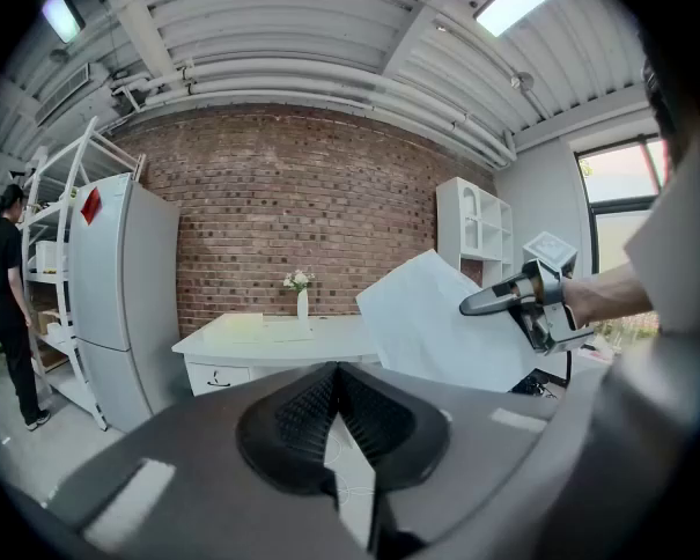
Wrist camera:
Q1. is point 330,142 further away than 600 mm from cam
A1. yes

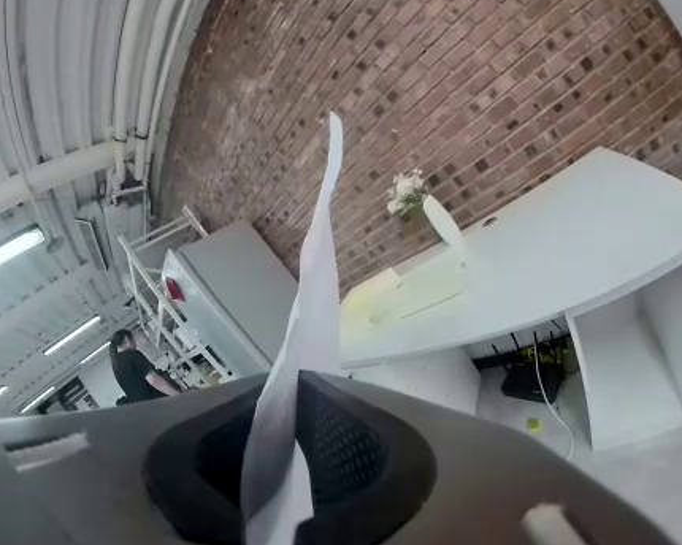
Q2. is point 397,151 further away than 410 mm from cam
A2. yes

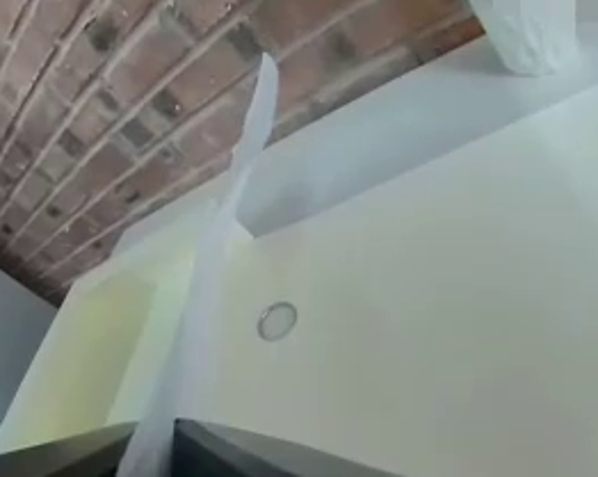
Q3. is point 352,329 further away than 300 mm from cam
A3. no

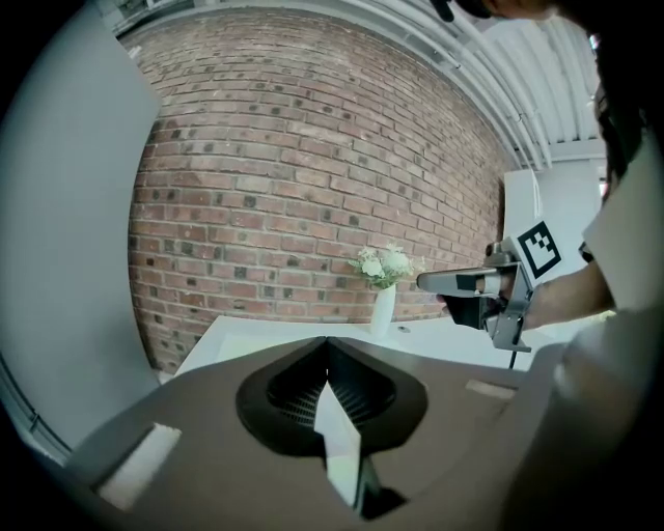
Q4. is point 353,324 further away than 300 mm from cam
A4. yes

